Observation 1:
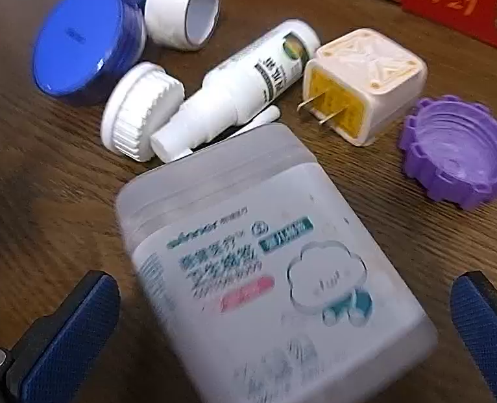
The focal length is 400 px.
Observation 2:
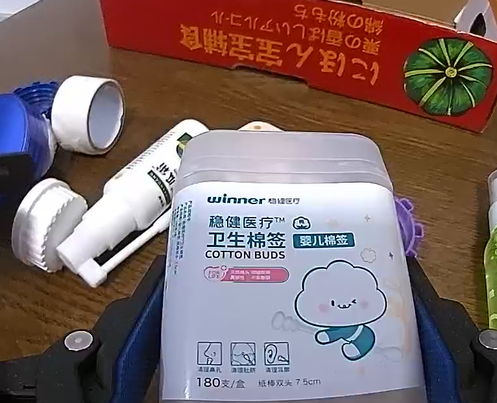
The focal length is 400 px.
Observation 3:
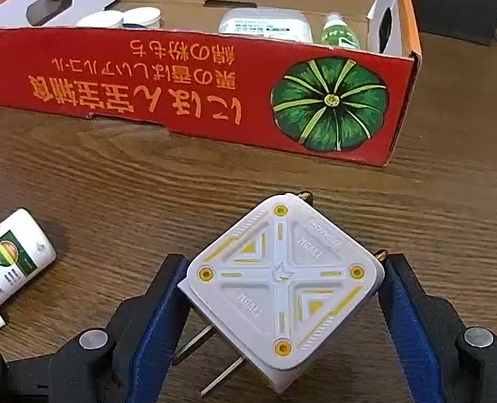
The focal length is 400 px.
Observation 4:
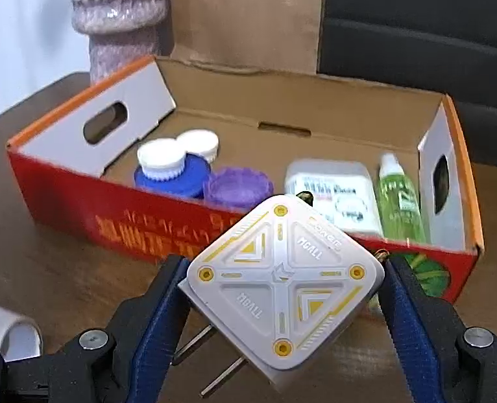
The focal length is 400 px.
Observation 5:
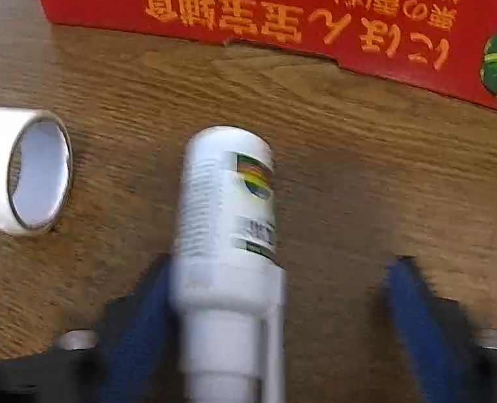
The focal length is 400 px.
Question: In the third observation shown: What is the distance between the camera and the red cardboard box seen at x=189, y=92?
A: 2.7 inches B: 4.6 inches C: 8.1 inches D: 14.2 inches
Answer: C

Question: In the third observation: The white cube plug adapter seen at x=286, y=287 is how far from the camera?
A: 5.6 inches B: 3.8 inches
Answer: B

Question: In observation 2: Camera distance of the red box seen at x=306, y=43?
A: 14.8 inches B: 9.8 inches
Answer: B

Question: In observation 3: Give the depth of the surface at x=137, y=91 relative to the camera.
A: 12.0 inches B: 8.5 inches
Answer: B

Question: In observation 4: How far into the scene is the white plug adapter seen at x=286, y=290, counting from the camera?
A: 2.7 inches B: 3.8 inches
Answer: B

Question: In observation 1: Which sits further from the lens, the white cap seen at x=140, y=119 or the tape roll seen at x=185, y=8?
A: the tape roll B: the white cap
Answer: A

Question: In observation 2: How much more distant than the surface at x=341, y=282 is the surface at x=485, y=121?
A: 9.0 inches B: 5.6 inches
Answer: B

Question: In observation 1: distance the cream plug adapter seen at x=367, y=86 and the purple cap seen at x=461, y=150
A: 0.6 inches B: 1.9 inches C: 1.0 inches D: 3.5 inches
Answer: B

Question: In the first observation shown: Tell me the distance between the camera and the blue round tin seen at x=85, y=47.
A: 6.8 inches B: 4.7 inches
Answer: A

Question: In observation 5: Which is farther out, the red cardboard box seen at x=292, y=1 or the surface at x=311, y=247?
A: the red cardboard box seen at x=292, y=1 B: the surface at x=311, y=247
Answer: A

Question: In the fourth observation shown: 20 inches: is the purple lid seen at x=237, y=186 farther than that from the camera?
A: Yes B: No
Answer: B

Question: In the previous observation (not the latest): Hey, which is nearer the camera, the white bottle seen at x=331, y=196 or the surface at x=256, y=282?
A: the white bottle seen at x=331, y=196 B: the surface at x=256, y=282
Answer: B

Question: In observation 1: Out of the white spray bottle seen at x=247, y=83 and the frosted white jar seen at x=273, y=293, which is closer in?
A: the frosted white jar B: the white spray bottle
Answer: A

